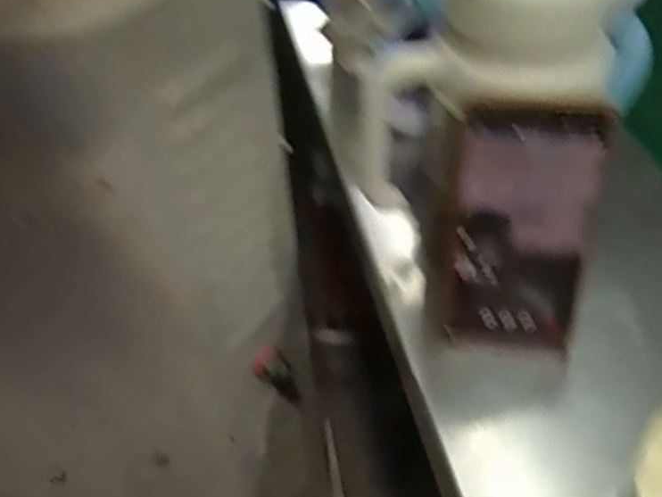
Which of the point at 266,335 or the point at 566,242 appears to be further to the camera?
the point at 266,335

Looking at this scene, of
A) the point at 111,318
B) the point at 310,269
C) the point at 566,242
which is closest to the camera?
the point at 566,242

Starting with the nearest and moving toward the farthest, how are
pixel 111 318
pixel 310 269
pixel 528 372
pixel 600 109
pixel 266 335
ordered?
1. pixel 600 109
2. pixel 528 372
3. pixel 111 318
4. pixel 266 335
5. pixel 310 269

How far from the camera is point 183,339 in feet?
2.03

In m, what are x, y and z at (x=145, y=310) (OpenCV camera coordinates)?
(-0.154, 0.052, 0.576)

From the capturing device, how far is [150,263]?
54.5 centimetres

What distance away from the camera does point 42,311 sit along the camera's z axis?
542 mm

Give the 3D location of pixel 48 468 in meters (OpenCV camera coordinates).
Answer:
(-0.283, 0.221, 0.695)

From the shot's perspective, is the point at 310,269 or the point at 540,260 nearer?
the point at 540,260

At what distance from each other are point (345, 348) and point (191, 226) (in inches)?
31.37

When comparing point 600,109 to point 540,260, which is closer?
point 600,109

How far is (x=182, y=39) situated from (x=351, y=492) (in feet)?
2.79

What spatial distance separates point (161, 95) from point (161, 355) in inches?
10.04

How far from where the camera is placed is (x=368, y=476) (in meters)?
1.12

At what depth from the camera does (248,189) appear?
572mm

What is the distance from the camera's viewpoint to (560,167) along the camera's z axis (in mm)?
372

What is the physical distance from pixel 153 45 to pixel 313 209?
69.8cm

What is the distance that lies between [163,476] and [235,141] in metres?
0.43

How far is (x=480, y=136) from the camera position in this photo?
372 millimetres

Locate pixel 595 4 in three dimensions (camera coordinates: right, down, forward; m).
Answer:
(0.132, -0.122, 0.350)

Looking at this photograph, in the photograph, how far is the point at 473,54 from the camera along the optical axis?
1.202ft

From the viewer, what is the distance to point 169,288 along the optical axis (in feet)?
1.88

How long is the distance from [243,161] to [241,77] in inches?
2.91
